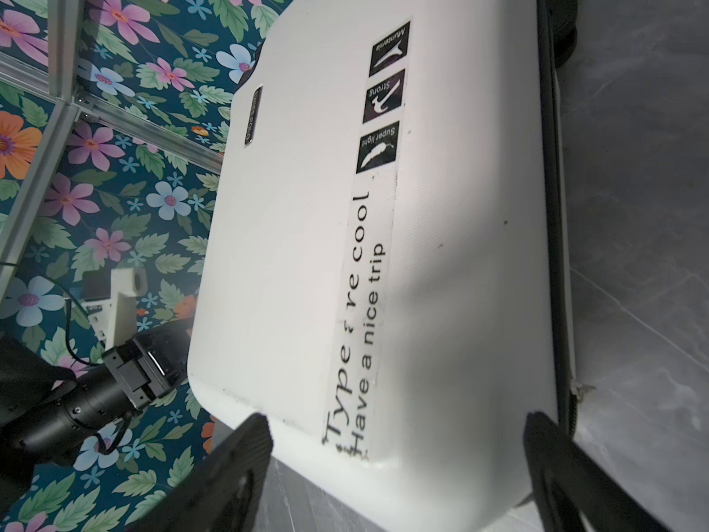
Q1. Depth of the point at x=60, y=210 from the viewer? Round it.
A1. About 27 inches

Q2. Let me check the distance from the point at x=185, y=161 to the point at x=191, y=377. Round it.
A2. About 29 inches

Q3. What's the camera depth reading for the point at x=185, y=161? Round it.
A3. About 33 inches

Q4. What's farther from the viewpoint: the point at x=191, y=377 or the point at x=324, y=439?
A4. The point at x=191, y=377

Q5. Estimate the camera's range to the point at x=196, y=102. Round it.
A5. About 26 inches

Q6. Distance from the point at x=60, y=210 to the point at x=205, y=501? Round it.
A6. About 33 inches

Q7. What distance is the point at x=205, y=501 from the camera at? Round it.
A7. About 3 inches

